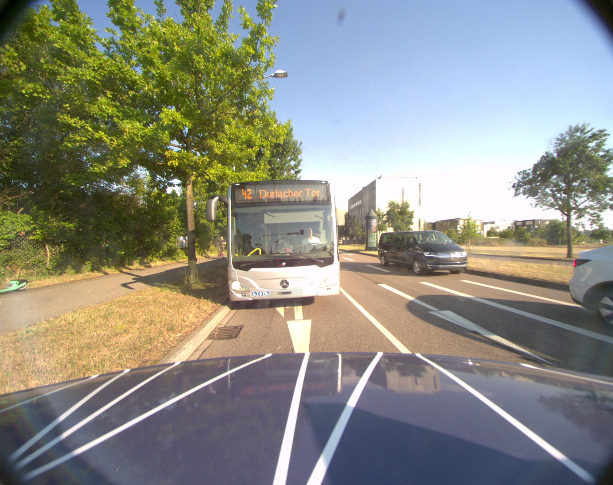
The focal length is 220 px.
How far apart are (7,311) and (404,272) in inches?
506

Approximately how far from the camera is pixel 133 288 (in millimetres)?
7161

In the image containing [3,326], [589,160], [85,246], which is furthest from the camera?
[589,160]

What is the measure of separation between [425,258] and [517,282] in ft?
9.22

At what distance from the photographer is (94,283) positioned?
7.71m

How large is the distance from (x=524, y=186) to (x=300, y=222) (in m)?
26.6

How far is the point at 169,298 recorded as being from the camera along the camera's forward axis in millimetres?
5888

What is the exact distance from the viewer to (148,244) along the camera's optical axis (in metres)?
11.9

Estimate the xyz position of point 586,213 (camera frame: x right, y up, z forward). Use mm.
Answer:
(23985, 2692, 18503)

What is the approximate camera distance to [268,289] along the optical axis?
4440 mm

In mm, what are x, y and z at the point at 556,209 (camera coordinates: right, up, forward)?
(23306, 3314, 20151)

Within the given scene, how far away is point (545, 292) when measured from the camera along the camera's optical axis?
248 inches

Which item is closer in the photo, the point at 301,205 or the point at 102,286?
the point at 301,205

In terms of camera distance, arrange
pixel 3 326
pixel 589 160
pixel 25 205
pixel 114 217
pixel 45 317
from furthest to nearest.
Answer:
pixel 589 160 → pixel 114 217 → pixel 25 205 → pixel 45 317 → pixel 3 326

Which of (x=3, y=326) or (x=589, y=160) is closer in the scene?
(x=3, y=326)

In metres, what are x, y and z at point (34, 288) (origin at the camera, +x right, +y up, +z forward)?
(-8.29, -1.32, 6.52)

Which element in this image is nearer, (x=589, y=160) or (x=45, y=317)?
(x=45, y=317)

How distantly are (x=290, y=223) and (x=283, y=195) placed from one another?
62 cm

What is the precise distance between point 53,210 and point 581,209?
1276 inches

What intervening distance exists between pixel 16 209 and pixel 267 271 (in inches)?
348

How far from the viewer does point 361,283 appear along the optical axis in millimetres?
8212

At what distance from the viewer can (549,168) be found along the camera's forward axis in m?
17.5

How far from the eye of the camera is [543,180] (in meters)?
18.1
